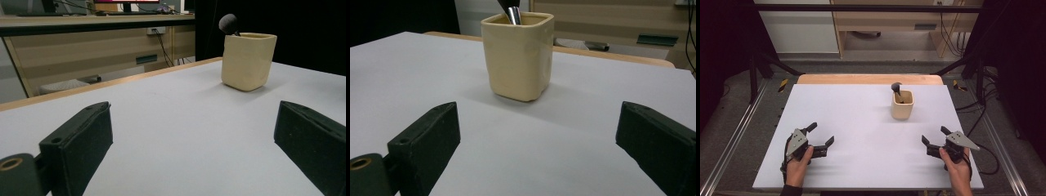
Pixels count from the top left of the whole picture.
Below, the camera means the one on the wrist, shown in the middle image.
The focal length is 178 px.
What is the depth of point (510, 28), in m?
0.200
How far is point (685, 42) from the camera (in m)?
1.114
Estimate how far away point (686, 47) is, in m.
1.101
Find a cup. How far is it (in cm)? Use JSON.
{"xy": [518, 55], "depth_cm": 21.3}
